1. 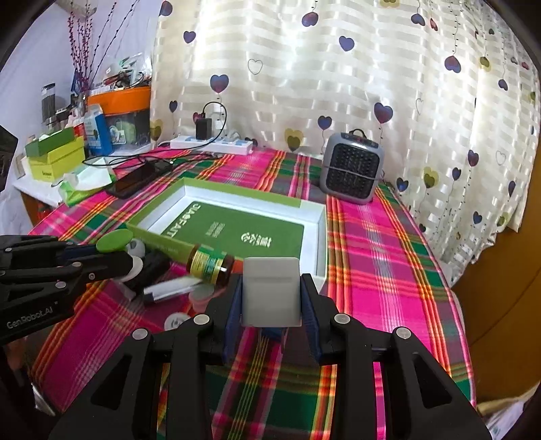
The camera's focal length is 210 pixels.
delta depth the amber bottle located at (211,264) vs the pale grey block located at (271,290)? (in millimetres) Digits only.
64
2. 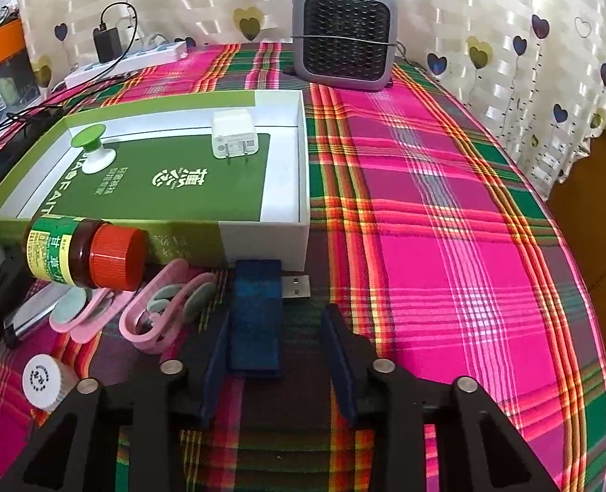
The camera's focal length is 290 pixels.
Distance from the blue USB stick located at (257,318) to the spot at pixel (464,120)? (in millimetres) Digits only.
331
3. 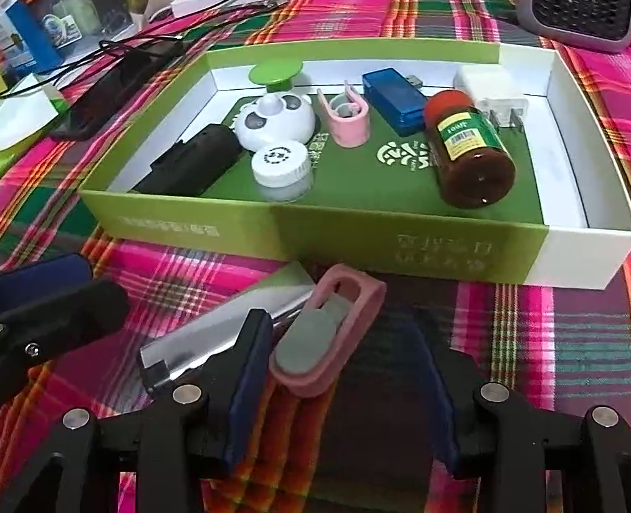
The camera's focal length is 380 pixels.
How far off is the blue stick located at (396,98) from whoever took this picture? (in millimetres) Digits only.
189
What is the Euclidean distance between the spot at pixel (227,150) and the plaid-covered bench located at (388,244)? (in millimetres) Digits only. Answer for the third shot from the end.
467
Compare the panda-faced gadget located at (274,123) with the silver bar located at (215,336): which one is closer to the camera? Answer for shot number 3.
silver bar
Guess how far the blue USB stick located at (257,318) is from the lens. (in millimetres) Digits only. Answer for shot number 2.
115
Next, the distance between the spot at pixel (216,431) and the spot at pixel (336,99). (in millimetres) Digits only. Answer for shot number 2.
294
